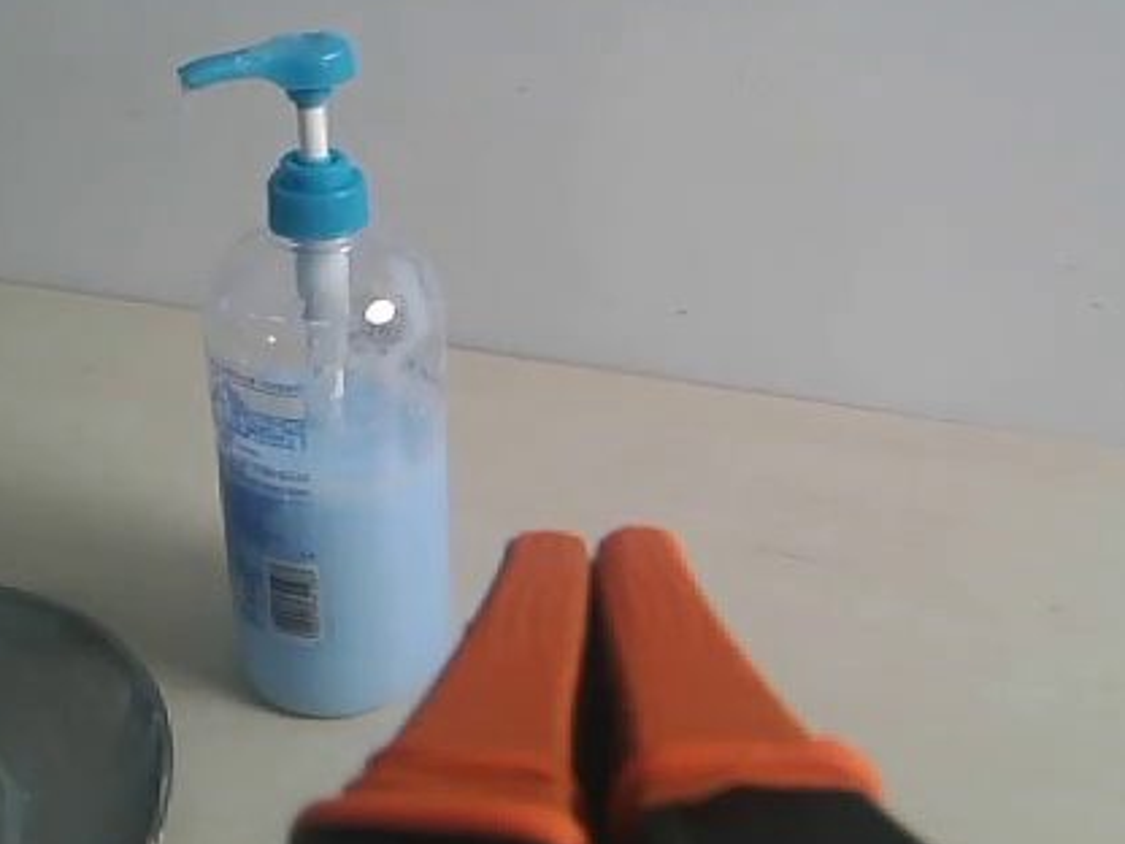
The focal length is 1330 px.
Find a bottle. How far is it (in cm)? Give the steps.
Pixel: (323, 315)
Opposite edges: (212, 385), (441, 362)
Span in pixels = sqrt((441 - 212)^2 + (385 - 362)^2) = 230 px
Real span: about 8.2 cm
Distance from the camera = focal length * real span / span in pixels = 1330 * 8.2 / 230 = 47.4 cm
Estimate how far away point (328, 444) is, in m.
0.473
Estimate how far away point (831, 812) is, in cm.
7.4
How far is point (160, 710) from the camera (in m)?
0.512
